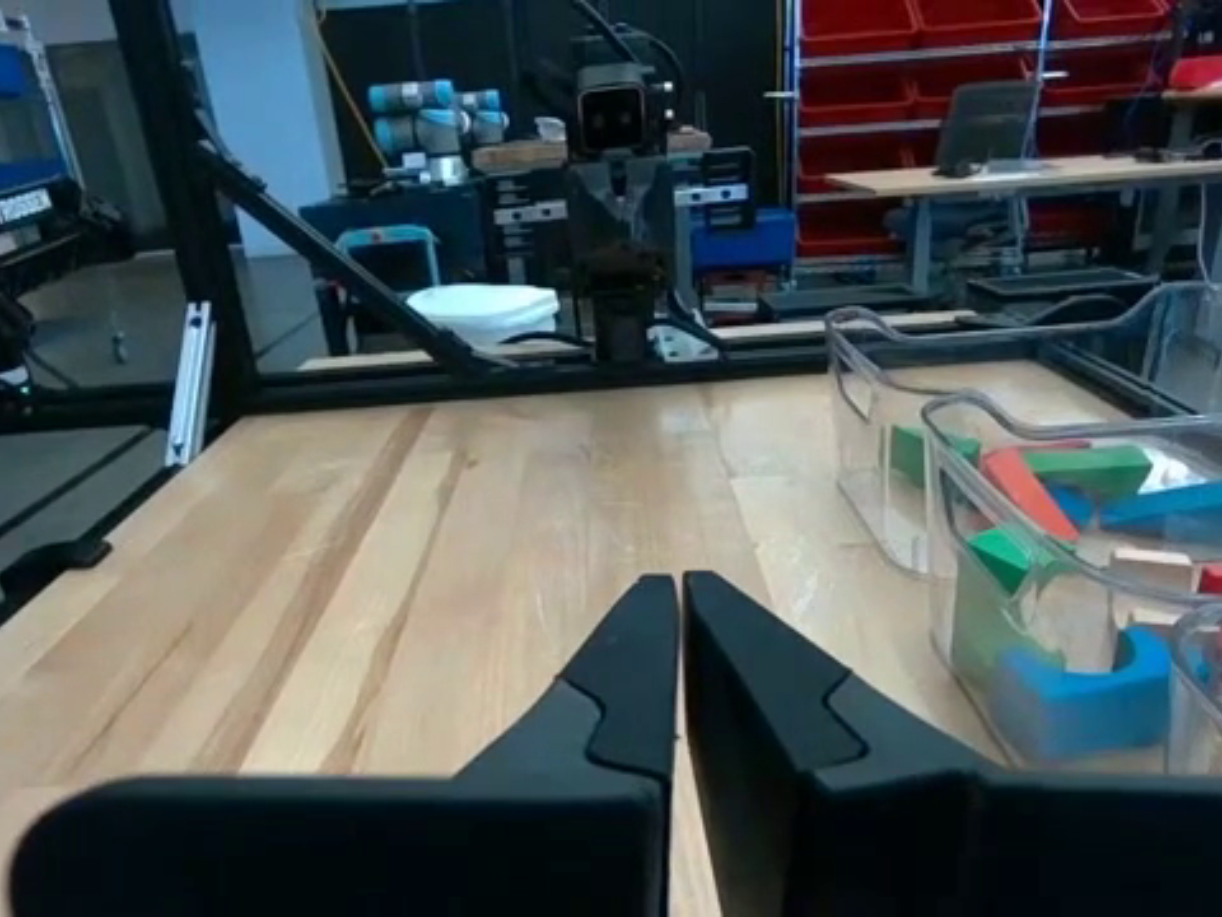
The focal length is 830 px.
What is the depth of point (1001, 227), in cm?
351.2
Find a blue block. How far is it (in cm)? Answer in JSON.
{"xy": [1192, 513], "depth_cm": 42.6}
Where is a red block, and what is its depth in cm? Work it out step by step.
Location: (1011, 467)
Endpoints: (990, 450), (1076, 537)
Size in pixels = √((1076 - 990)² + (537 - 450)²) = 122 px
Actual size ≈ 6.7 cm
Depth = focal length · actual size / size in pixels = 830 · 6.7 / 122 = 45.6 cm
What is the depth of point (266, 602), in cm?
45.0
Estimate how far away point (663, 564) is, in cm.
45.4
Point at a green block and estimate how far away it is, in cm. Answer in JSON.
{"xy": [1108, 472], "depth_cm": 45.2}
